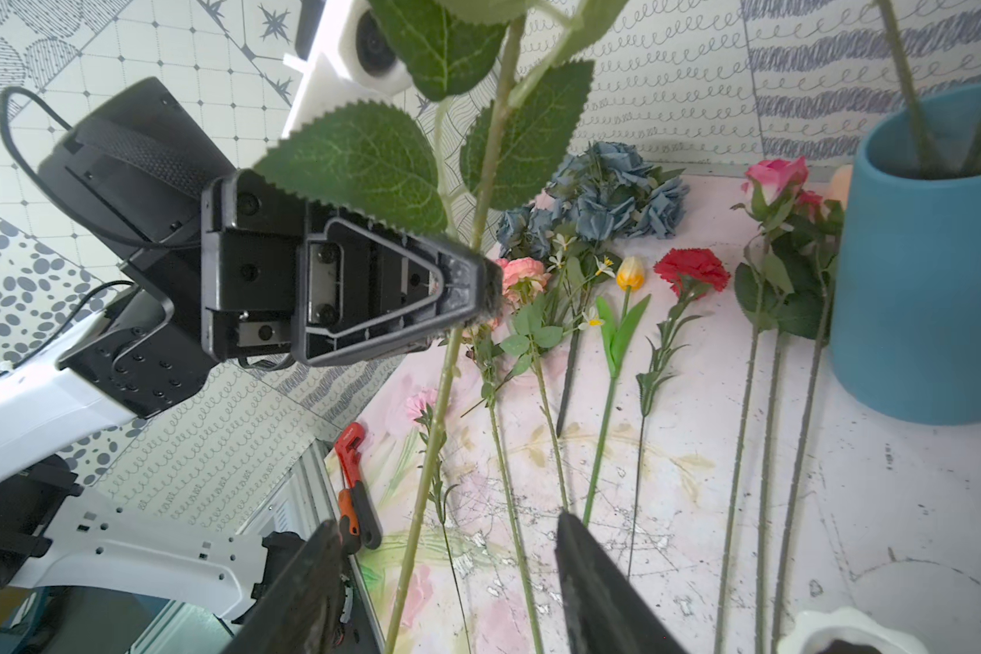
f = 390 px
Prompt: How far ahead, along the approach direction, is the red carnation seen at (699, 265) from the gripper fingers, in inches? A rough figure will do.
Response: 13 in forward.

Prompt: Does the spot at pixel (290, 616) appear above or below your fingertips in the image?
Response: In the image, the spot at pixel (290, 616) is below the fingertips.

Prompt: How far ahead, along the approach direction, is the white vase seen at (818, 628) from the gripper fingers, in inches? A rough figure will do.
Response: 1 in forward.

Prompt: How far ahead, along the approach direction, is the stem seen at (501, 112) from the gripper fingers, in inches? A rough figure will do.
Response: 2 in forward.

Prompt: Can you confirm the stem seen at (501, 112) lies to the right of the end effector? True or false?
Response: true

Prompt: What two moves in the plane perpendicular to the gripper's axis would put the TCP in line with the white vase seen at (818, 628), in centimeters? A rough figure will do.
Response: The in-plane displacement from the gripper axis to the white vase seen at (818, 628) amounts to 15 cm to the right and 9 cm down.

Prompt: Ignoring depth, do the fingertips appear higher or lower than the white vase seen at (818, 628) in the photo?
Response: The fingertips are higher in the photo.

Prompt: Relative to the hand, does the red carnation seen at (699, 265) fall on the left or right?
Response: Confirmed: right.

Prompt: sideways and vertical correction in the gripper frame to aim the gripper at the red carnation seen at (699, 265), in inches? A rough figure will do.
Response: It's 11 in to the right and 2 in down.

